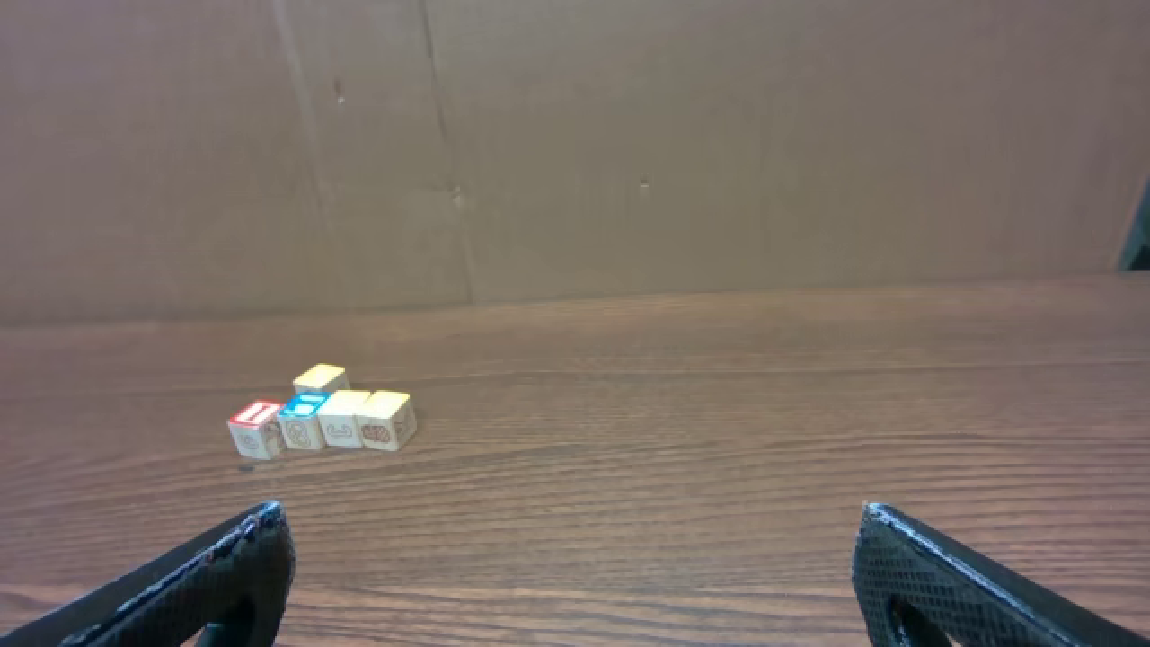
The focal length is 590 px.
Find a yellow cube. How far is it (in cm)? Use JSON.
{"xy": [320, 380], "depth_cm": 46.2}
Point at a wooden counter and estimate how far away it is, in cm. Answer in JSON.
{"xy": [755, 457], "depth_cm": 37.9}
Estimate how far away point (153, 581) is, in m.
0.066
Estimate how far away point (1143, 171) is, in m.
0.530
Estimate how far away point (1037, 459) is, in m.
0.354
